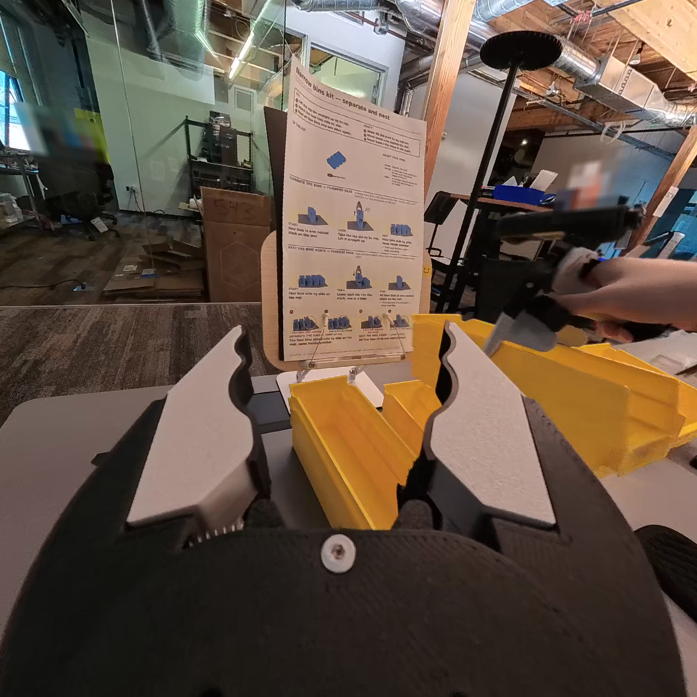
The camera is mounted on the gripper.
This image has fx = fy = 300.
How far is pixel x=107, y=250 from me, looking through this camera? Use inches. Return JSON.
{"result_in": 143.6}
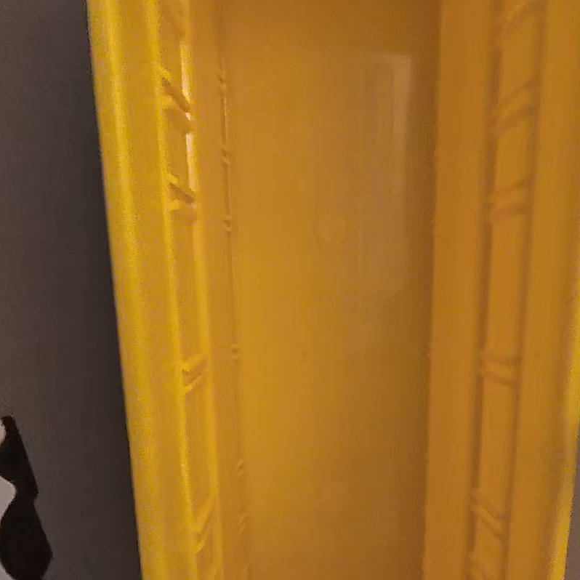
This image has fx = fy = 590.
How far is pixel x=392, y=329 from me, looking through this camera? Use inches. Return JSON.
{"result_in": 9.2}
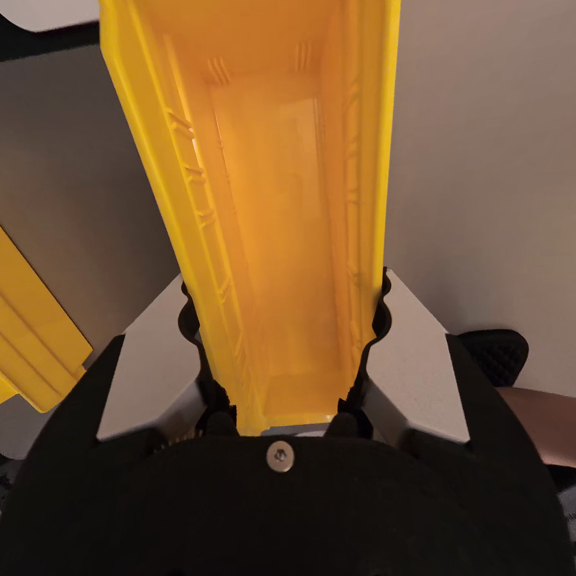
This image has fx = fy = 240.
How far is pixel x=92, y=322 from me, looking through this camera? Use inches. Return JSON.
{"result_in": 13.3}
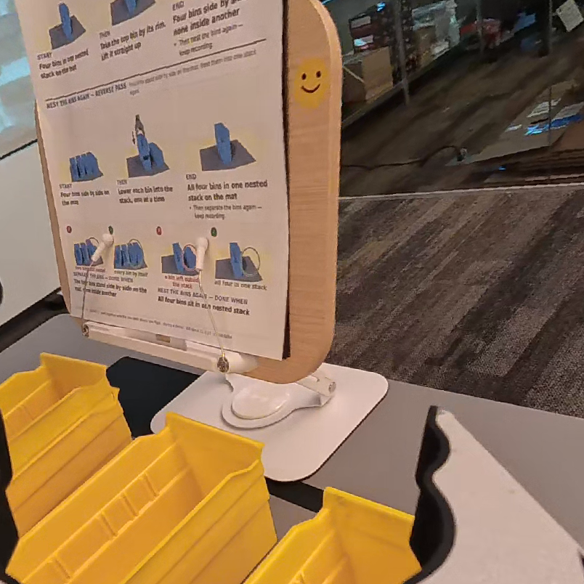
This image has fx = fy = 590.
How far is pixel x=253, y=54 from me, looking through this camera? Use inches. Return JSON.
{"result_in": 15.6}
